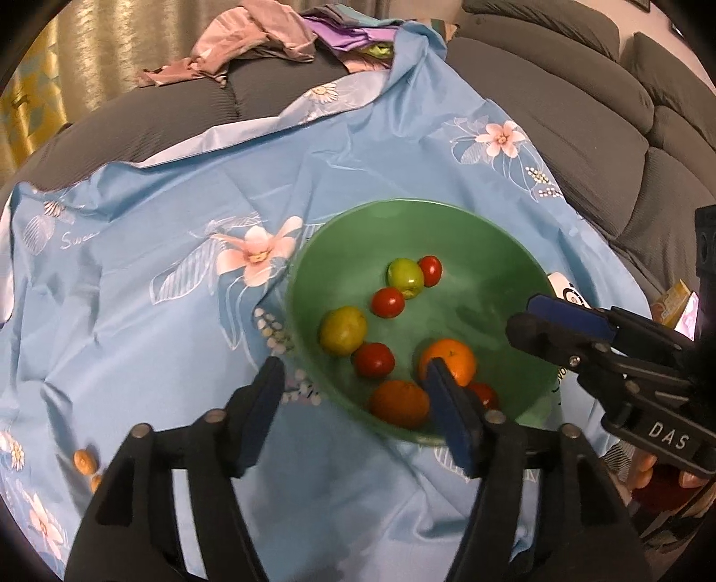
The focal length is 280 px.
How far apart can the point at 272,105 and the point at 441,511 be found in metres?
0.645

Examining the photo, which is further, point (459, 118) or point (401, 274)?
point (459, 118)

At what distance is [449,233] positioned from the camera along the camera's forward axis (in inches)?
9.90

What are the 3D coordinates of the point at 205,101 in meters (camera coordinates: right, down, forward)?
(-0.291, -0.361, 0.364)

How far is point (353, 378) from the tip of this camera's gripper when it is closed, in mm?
83

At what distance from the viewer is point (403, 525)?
0.429 ft

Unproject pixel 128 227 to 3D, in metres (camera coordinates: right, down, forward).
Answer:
(-0.362, -0.102, 0.309)

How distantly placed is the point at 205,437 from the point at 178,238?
32.0cm

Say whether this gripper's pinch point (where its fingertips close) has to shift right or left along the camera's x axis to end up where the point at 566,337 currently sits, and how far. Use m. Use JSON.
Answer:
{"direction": "right", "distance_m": 0.091}

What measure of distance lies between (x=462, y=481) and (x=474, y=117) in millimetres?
684

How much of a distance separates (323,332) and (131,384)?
201 millimetres

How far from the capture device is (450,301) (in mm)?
261

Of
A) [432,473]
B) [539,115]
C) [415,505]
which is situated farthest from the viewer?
[539,115]

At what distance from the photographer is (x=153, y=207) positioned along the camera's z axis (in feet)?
1.112

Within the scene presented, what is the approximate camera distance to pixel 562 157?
0.447 m

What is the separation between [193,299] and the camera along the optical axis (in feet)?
0.776

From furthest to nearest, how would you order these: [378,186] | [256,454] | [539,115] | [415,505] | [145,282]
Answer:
[539,115], [378,186], [145,282], [415,505], [256,454]

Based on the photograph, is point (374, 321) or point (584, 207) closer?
point (374, 321)

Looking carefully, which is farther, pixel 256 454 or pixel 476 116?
pixel 476 116

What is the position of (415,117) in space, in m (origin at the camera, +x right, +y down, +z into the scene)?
(0.130, -0.400, 0.528)

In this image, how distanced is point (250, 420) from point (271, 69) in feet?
2.011

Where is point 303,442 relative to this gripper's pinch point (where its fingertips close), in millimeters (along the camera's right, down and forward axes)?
(-39, 71, 40)

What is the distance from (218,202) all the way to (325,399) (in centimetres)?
31.2

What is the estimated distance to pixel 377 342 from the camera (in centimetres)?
21.4

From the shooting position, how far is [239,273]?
235 millimetres

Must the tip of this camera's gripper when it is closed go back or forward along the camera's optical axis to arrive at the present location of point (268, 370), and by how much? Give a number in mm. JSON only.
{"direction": "back", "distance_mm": 32}

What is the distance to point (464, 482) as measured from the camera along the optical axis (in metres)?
0.161
